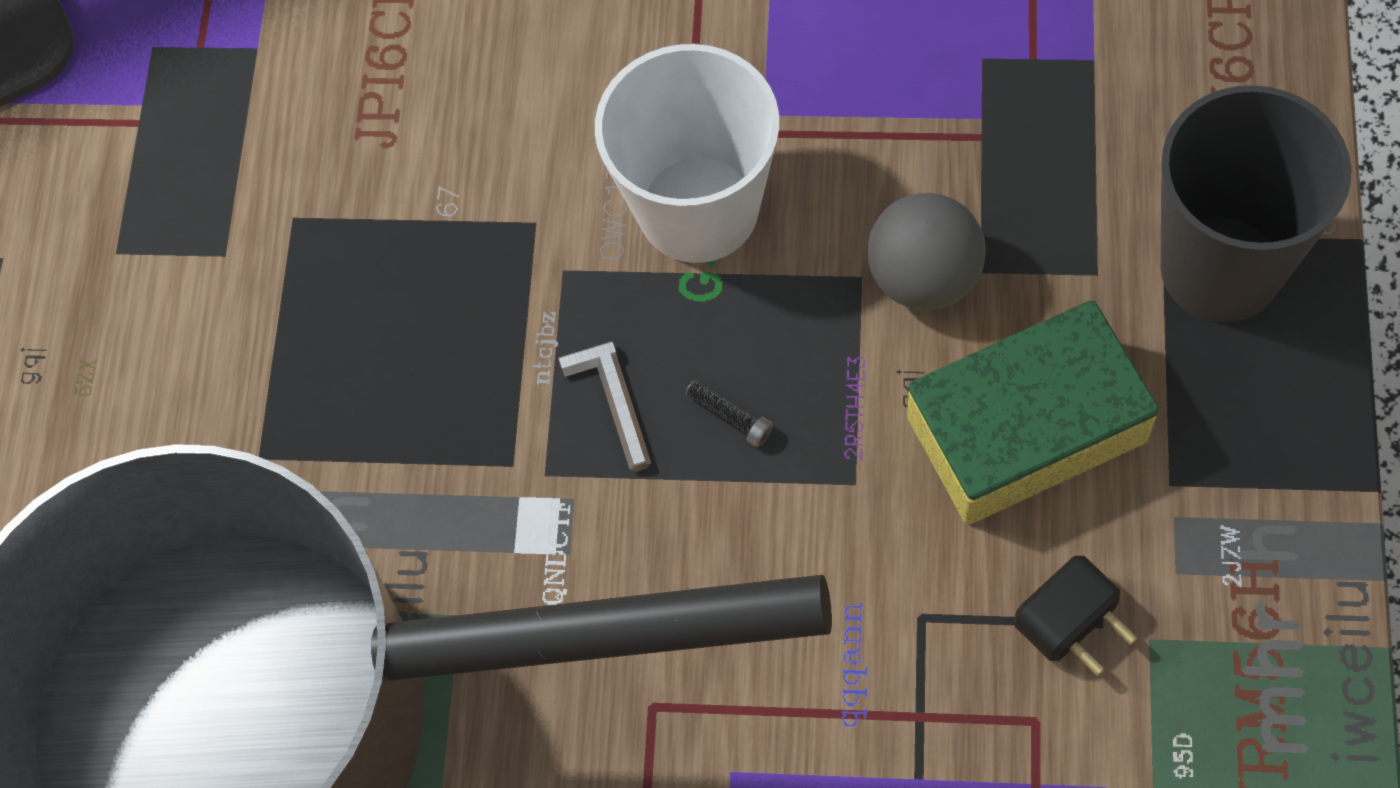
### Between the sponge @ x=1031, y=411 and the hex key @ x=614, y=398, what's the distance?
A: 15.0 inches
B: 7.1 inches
B

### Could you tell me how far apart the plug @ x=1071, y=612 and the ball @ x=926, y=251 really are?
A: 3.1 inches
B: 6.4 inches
B

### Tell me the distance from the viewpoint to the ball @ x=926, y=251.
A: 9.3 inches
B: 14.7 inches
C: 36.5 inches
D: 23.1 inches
C

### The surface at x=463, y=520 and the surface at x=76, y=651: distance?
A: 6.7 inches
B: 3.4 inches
A

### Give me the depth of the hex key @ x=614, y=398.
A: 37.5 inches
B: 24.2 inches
A

